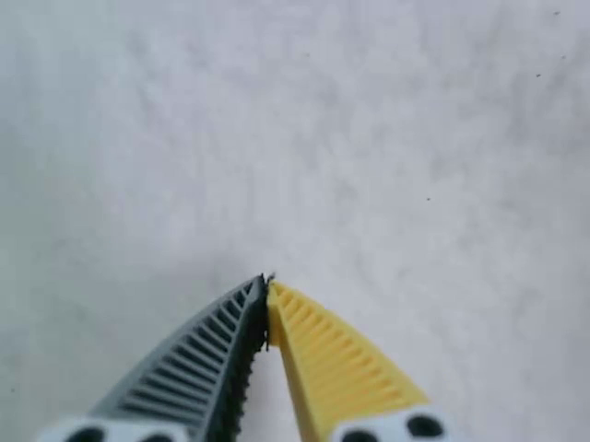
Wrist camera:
real distance the spot at (177, 98) to the spot at (88, 234) (centimetres) = 5.8
the spot at (177, 98) distance to camera (centimetres) = 15.3
the spot at (264, 417) observed depth (centimetres) = 13.4
the spot at (418, 253) distance from lens (centimetres) = 13.9
the spot at (171, 277) distance from lens (centimetres) = 14.3
